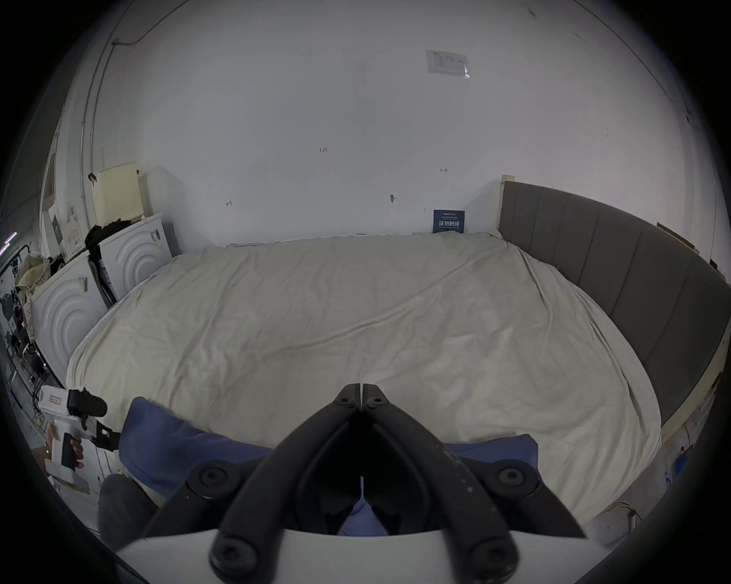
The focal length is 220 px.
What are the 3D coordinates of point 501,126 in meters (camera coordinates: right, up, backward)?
(0.720, 0.883, -0.766)

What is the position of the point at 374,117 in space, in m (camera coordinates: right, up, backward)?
(0.042, 0.858, -0.832)

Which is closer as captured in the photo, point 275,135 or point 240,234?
point 275,135

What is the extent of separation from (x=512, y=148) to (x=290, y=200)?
1.264 m

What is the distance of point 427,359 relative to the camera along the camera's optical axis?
356mm

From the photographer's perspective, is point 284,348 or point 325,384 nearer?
point 325,384

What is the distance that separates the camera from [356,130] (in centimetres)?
87.4

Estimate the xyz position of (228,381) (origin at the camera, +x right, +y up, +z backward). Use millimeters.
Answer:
(-252, -163, -324)

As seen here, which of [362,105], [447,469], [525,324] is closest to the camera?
[447,469]

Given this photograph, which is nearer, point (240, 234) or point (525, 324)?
point (525, 324)

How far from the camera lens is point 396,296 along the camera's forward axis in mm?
534

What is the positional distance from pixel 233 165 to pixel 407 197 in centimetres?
102.2

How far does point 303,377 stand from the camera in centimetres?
34.3

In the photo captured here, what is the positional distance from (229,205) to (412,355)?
1.333 metres

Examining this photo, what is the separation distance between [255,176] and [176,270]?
2.192 ft

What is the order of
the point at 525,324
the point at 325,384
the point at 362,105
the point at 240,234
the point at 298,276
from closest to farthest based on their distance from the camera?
the point at 325,384
the point at 525,324
the point at 298,276
the point at 362,105
the point at 240,234

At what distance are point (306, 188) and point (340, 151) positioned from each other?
26.1 cm

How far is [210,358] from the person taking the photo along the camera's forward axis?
366 millimetres

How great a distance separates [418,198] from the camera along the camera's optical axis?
1.031 meters

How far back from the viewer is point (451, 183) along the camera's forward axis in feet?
3.196

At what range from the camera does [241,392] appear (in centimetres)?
30.9

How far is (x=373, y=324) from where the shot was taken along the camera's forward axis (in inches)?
17.68

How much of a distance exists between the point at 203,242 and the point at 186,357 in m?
1.238
